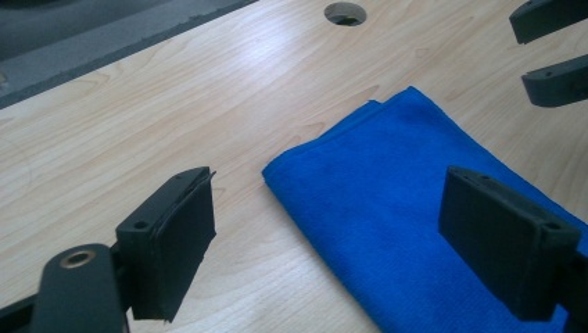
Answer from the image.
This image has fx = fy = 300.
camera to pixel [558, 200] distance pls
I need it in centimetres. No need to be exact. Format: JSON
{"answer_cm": 22}
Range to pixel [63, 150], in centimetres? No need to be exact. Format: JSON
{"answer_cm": 24}
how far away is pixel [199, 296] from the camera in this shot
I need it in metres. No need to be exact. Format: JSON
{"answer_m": 0.18}
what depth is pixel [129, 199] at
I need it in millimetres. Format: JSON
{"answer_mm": 214}
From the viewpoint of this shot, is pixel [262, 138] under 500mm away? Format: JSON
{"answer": true}
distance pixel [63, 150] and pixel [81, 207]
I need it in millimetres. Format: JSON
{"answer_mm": 59}
